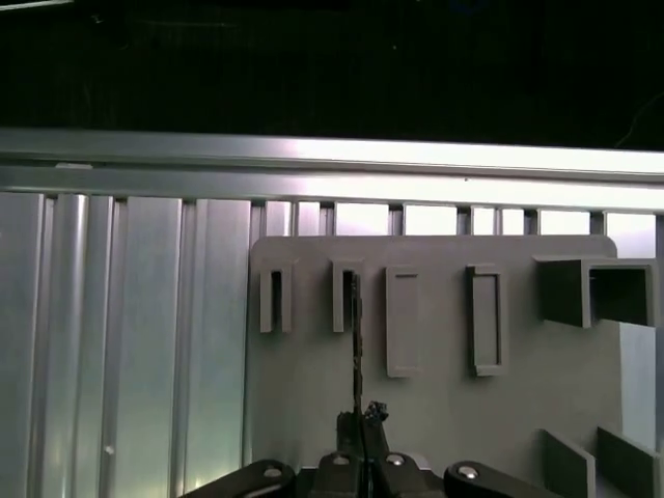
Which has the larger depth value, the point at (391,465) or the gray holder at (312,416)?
The gray holder at (312,416) is more distant.
